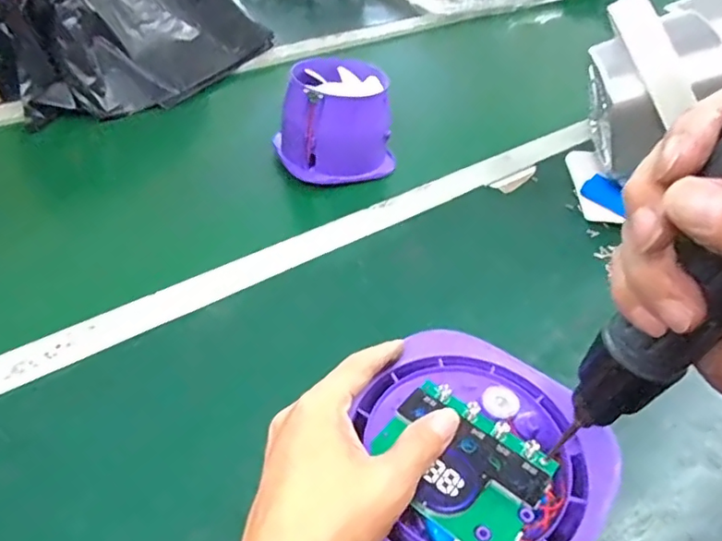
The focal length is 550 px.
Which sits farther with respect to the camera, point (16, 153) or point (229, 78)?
point (229, 78)

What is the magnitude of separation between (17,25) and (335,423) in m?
0.701

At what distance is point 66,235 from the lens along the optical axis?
2.510 feet

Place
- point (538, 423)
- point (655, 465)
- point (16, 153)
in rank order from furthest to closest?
point (16, 153), point (655, 465), point (538, 423)

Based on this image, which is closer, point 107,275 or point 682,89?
point 682,89

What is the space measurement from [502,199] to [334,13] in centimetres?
72.8

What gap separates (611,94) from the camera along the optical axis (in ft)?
1.708

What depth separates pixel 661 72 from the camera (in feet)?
1.581

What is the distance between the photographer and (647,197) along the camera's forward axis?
0.587 ft

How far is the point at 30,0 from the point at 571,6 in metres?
0.971

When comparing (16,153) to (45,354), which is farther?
(16,153)

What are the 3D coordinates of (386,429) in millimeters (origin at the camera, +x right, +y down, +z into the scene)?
(14, 86, 297)

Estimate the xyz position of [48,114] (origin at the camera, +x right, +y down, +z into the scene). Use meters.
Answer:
(-0.405, -0.203, 0.712)

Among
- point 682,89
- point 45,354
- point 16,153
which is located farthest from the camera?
point 16,153

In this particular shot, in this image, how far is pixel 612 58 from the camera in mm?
511

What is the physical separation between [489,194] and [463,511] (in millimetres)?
417

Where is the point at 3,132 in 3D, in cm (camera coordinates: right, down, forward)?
(-45.5, -17.6, 70.0)

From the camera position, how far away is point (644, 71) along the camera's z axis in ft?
1.592

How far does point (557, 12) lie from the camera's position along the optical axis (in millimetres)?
1147

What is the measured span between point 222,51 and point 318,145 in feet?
1.176

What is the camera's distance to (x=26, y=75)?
69.7 cm

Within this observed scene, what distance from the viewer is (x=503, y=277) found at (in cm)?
58.8

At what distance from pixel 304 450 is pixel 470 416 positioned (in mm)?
100
